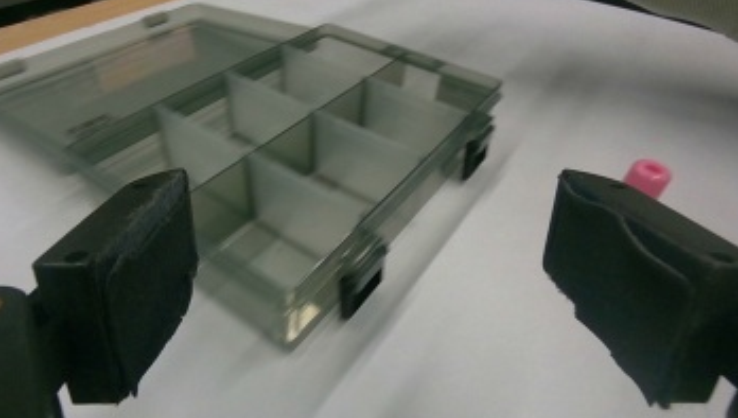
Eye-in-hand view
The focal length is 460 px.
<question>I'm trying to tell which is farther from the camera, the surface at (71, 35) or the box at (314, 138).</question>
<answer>the surface at (71, 35)</answer>
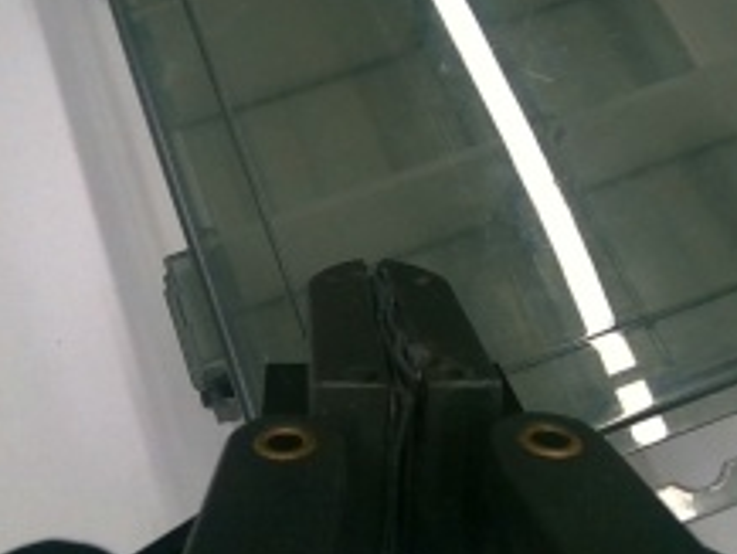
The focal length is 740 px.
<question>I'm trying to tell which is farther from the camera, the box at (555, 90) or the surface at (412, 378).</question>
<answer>the box at (555, 90)</answer>
